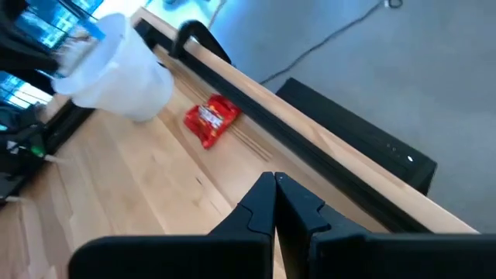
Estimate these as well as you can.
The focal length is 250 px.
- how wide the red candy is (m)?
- ~0.067 m
